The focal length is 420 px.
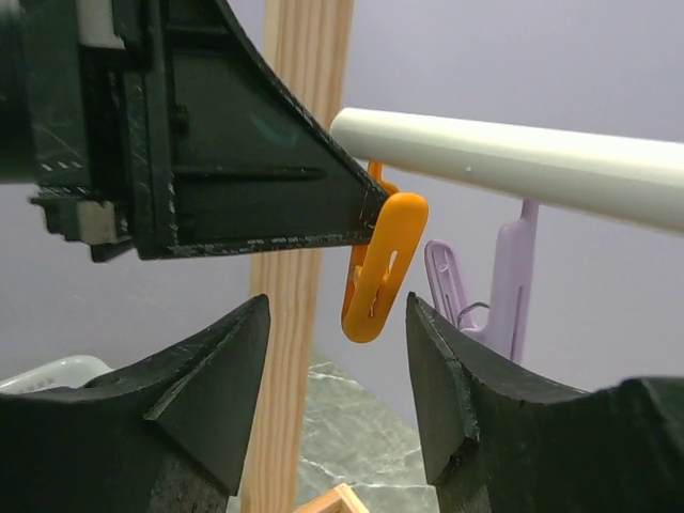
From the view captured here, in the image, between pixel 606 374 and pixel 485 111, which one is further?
pixel 485 111

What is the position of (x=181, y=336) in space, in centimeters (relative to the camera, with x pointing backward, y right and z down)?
(-69.4, -28.0, 13.6)

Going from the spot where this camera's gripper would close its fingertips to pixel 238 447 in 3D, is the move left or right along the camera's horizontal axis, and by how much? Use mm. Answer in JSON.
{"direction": "left", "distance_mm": 24}

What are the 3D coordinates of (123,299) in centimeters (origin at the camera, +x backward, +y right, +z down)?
(-60.7, -33.0, 6.6)

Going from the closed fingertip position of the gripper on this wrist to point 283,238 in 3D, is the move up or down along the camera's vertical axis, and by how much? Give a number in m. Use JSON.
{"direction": "up", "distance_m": 0.023}

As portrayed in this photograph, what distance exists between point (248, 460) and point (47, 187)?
0.994 ft

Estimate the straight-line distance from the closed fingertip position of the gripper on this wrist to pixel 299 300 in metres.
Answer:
0.14

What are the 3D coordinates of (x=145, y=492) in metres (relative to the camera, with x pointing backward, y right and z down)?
(-0.067, -0.033, 0.039)

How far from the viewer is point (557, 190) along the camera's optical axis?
10.4 cm

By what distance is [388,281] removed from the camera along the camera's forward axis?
139 millimetres

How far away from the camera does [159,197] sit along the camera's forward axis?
11.0cm

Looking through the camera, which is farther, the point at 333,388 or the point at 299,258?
the point at 333,388

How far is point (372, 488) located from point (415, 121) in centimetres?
53.9

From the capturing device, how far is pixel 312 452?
0.58 meters

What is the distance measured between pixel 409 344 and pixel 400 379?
55.5 cm

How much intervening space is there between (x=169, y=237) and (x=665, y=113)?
42.8cm

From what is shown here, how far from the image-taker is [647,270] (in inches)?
15.29

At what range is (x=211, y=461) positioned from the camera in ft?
0.30

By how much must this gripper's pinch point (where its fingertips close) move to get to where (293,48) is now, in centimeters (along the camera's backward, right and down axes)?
(-7.0, -2.4, -12.6)

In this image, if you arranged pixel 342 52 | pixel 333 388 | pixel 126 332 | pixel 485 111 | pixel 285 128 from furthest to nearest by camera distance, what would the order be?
1. pixel 333 388
2. pixel 126 332
3. pixel 485 111
4. pixel 342 52
5. pixel 285 128

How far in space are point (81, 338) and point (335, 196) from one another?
1.959ft

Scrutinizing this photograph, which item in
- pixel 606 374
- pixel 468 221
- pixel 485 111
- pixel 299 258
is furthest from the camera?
pixel 468 221

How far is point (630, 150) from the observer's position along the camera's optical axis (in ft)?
0.31

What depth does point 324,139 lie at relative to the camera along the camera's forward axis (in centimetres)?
13.5

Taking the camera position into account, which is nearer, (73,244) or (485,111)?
(485,111)

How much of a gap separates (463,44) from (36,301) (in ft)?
2.03

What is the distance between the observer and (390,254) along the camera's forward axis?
0.441ft
